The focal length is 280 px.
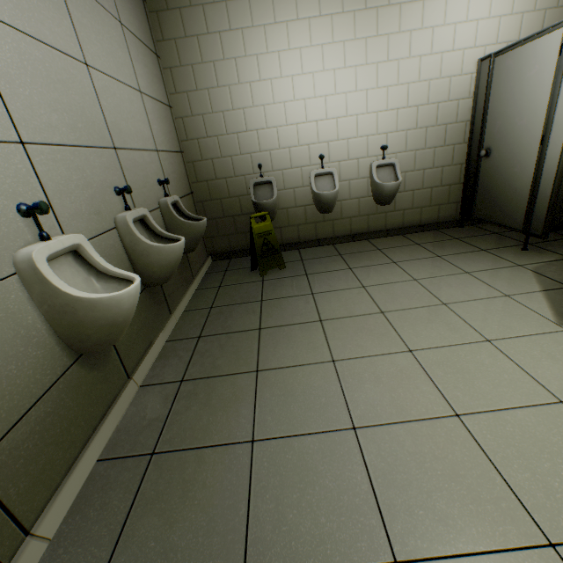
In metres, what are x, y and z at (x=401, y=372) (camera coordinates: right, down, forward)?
(0.71, 0.54, 1.66)

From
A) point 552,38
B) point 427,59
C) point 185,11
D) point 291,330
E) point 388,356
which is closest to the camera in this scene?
point 388,356

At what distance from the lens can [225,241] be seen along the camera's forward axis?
13.3 ft

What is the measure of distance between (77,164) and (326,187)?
2841mm

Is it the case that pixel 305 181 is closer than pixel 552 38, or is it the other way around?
pixel 552 38

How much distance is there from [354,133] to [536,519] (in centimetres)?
373

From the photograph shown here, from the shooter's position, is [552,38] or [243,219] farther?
[243,219]

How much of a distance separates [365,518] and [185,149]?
389cm

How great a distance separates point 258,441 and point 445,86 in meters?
4.26

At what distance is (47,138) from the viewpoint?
55.0 inches

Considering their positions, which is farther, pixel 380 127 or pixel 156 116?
pixel 380 127

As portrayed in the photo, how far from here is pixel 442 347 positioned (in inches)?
71.1

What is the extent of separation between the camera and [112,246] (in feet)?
5.90

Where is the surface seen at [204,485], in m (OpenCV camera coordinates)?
(-0.33, 0.88, 1.22)

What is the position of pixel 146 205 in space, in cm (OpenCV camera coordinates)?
(-113, -64, 235)

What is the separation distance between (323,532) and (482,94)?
4390 mm

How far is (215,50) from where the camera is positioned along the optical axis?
3170 millimetres

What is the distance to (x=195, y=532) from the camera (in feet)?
3.50

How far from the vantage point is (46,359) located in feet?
4.00

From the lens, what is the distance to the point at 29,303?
3.86 ft

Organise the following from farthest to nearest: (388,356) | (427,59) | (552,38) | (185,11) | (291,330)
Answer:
1. (427,59)
2. (185,11)
3. (552,38)
4. (291,330)
5. (388,356)

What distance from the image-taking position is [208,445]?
1.39 meters

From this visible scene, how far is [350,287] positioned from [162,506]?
2.17 metres
